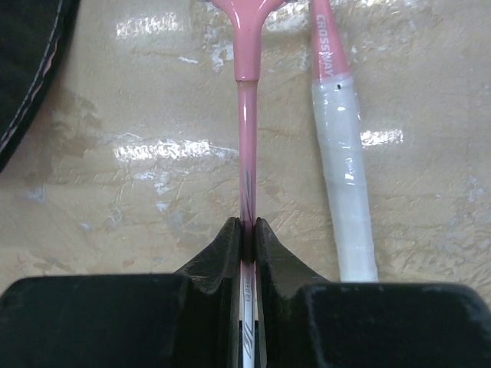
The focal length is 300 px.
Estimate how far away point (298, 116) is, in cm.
19.9
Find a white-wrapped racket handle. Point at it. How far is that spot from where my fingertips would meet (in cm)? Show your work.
Where the fingertips would meet: pixel (248, 225), depth ≈ 14.9 cm
White-wrapped racket handle: pixel (334, 99), depth ≈ 17.0 cm
Forward = object depth − fingertip depth = 17.0 − 14.9 = 2.1 cm
Right of the fingertips ≈ 4.9 cm
Down from the fingertips ≈ -6.9 cm
Straight-line distance = √(forward² + right² + down²) = √(2.1² + 4.9² + (-6.9)²) = 8.7 cm
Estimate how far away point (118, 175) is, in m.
0.23
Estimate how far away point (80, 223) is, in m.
0.26
